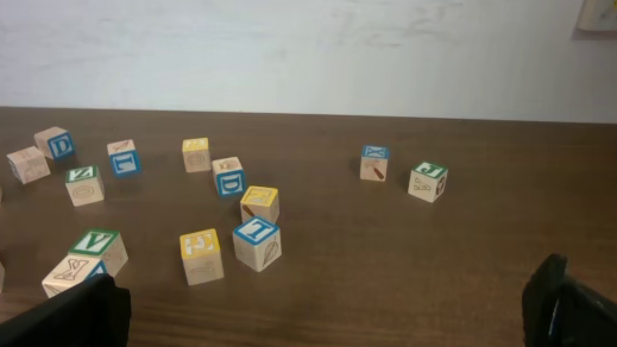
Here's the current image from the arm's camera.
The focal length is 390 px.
**Question:** Which is nearer to the camera, would you say: the spot at pixel [353, 326] or the spot at pixel [211, 210]?
**Answer:** The spot at pixel [353, 326]

**Question:** What depth does the camera see the spot at pixel [278, 321] at? Round it. Spell it out.
**Answer:** Thirty centimetres

**Question:** Please identify which of the spot at pixel [216, 333] and the spot at pixel [118, 193] is nearest the camera.
**Answer:** The spot at pixel [216, 333]

**Question:** What's the range from the camera to the spot at pixel [241, 26]? Round it. Spell it out.
**Answer:** Fifty-eight centimetres

**Question:** Where along the depth axis is the spot at pixel [396, 16], counting from the camera? Round it. Spell it out.
**Answer:** Fifty-five centimetres

